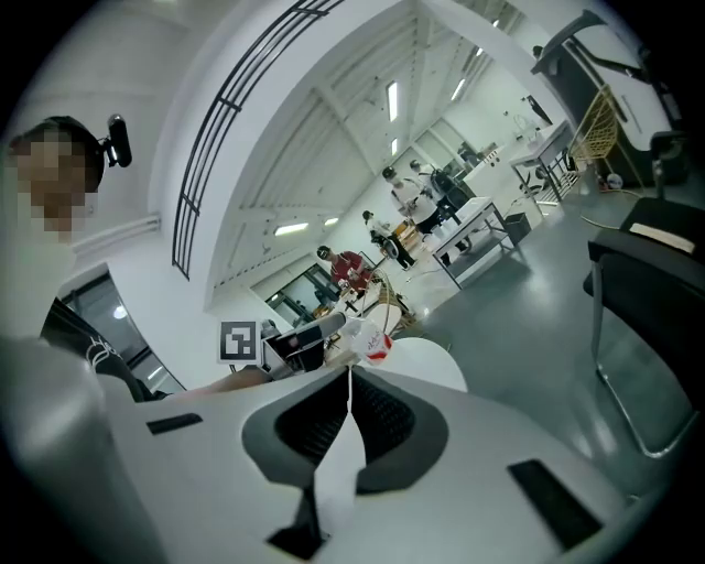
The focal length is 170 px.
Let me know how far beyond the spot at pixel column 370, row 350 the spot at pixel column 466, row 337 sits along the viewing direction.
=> About 0.70 m.
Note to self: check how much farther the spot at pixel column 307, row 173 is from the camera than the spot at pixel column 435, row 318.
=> About 1.27 m.
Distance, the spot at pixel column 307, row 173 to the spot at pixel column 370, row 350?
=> About 3.35 m.
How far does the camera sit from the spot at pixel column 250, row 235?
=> About 2.72 m.
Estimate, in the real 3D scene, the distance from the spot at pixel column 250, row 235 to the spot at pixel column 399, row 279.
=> About 3.21 m.
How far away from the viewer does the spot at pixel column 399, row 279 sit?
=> About 3.73 m.
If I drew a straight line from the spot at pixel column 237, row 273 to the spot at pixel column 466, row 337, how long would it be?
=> About 4.17 m.
